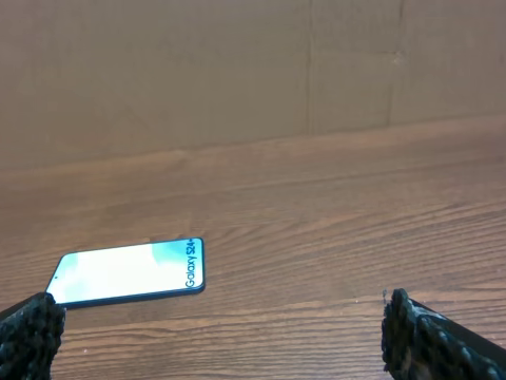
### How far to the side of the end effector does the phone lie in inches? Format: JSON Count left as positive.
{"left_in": 3.0}

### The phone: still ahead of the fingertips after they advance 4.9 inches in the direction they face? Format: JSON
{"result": true}

